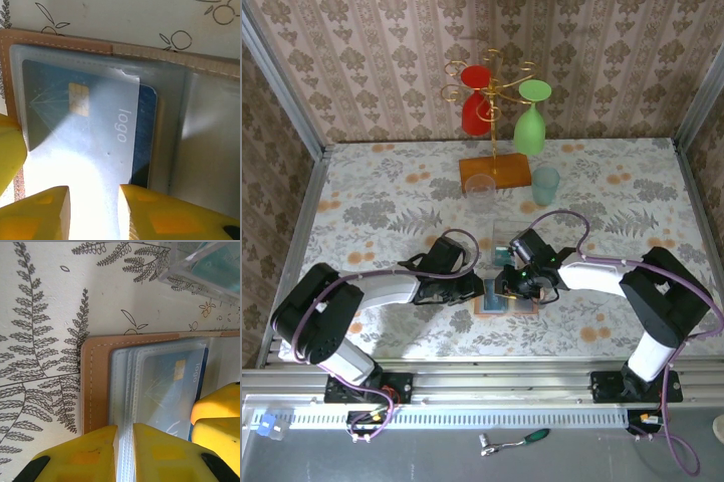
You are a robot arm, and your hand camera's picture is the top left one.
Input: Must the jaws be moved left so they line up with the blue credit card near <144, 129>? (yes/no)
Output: No
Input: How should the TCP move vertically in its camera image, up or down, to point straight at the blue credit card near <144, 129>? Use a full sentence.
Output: From the wrist cam's viewpoint, getting the tool on the blue credit card near <144, 129> means going up.
